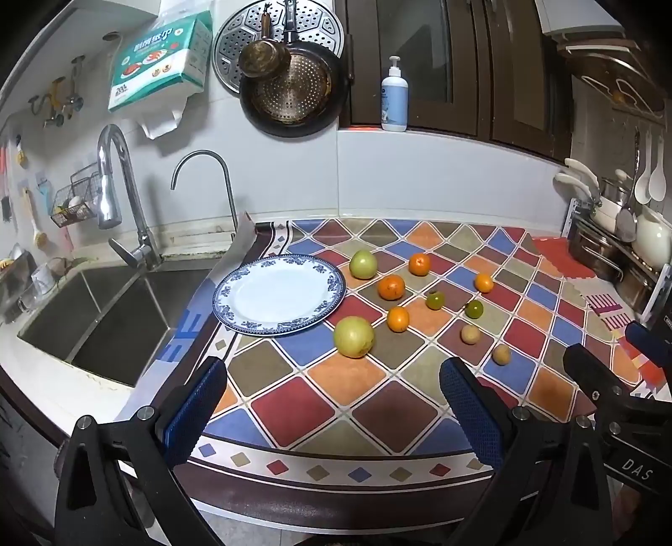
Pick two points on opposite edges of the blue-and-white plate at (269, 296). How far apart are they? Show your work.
True size ≈ 21.5 cm
Edge pixels: (213, 306), (344, 283)
Size in pixels = √((344 − 213)² + (306 − 283)²) = 133 px
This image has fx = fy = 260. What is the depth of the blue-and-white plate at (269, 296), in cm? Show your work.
Depth = focal length × true size / size in pixels = 260 × 21.5 / 133 = 42.0 cm
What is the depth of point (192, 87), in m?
0.355
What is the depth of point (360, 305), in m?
0.392
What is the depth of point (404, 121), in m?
0.477
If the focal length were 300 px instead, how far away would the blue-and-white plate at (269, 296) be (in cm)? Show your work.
Depth = focal length × true size / size in pixels = 300 × 21.5 / 133 = 48.5 cm
